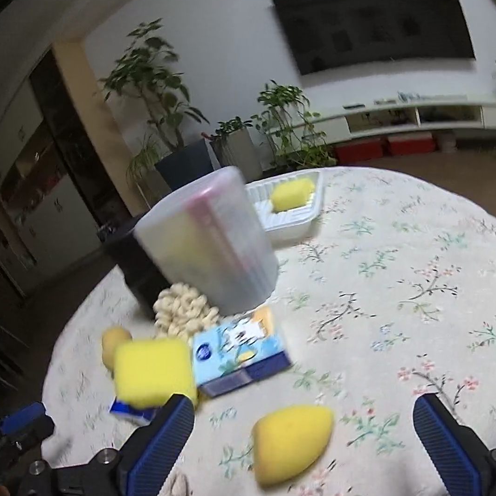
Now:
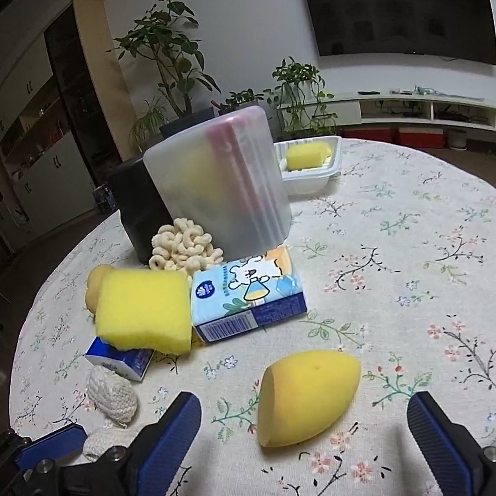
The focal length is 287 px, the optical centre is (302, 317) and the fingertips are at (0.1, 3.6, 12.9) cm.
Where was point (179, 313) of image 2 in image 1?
[183, 376]
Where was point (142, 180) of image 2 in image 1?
[136, 250]
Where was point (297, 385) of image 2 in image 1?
[276, 437]
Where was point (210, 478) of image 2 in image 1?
out of view
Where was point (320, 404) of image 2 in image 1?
[296, 451]
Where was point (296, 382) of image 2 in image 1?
[275, 435]
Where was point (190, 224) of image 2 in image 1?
[186, 289]
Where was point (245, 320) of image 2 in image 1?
[240, 377]
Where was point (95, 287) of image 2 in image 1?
[110, 353]
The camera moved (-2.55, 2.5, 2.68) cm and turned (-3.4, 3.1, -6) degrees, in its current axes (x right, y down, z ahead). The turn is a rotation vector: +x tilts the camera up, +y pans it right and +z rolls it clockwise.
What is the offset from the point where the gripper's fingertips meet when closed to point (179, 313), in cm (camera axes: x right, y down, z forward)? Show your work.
In image 1: (183, 376)
Lens distortion: too large to triangulate
Depth by eye ≈ 17.2 cm
Right of the camera ≈ -7.9 cm
Down from the camera ≈ -0.2 cm
Offset = (right, down, depth) − fingertips = (-7.9, -0.2, 17.2) − (0.1, 3.6, 12.9) = (-8.0, -3.8, 4.3) cm
Would closing now pinch that exact spot? no
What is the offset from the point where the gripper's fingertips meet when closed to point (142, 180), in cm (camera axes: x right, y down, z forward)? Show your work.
In image 1: (136, 250)
Lens distortion: too large to triangulate
Depth by eye ≈ 22.5 cm
Right of the camera ≈ -15.6 cm
Down from the camera ≈ -13.4 cm
Offset = (right, down, depth) − fingertips = (-15.6, -13.4, 22.5) − (0.1, 3.6, 12.9) = (-15.7, -17.0, 9.6) cm
Would closing now pinch that exact spot? no
